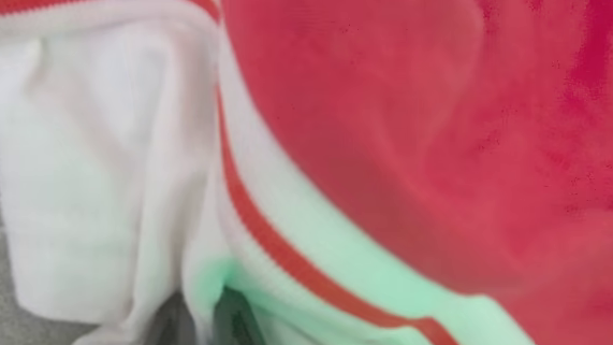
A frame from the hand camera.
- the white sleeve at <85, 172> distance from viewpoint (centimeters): 9
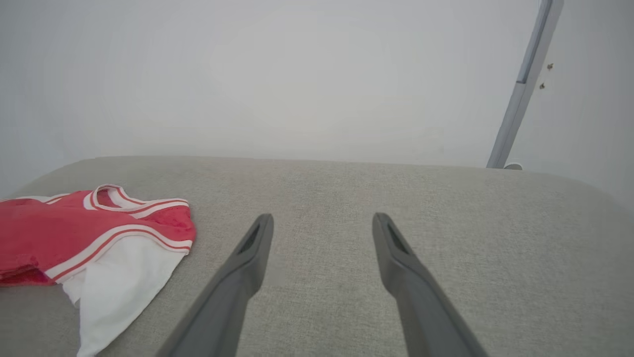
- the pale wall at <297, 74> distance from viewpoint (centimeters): 51
